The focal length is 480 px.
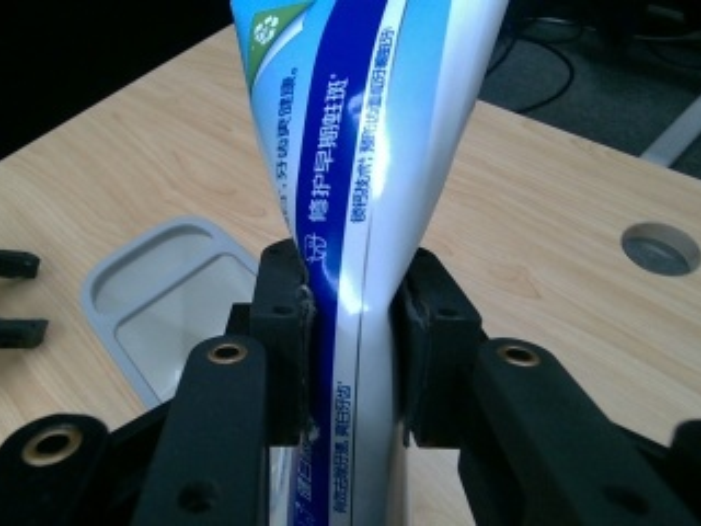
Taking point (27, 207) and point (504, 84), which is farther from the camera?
point (504, 84)

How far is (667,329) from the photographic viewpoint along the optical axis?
0.32 meters

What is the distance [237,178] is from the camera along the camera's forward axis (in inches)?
16.84

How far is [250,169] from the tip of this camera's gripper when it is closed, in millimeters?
346

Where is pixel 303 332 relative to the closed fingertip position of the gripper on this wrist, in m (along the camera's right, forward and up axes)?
(-0.006, -0.035, -0.005)

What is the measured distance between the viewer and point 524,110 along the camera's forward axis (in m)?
1.47

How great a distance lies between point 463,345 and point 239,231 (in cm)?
33.2

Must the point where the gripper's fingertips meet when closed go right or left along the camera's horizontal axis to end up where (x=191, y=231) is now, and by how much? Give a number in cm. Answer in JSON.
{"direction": "left", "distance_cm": 8.3}

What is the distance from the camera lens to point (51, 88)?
662 millimetres

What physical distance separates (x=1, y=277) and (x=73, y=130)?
0.687 ft

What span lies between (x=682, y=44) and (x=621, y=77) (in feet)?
0.92

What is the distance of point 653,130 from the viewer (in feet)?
4.54

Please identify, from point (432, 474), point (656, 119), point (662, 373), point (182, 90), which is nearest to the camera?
point (432, 474)

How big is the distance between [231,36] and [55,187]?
11.55 inches

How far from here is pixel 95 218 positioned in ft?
1.33

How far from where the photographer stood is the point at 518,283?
13.65 inches

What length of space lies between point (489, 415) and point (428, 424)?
1.6 cm

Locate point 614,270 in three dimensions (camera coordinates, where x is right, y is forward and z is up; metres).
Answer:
(0.183, 0.350, -0.005)

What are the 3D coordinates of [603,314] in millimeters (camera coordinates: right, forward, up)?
(166, 329, -34)

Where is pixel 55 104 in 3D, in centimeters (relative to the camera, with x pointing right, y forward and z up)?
(-44.5, 67.8, 24.1)

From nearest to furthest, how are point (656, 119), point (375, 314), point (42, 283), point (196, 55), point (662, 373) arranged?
1. point (375, 314)
2. point (662, 373)
3. point (42, 283)
4. point (196, 55)
5. point (656, 119)

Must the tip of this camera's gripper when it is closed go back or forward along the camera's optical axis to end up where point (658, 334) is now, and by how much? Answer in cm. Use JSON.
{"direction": "forward", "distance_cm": 20.7}

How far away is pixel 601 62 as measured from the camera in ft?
5.24

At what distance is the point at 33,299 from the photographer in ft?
1.17

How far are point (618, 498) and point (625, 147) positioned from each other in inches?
59.67

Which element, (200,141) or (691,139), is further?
(691,139)

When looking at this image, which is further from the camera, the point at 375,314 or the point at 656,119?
the point at 656,119
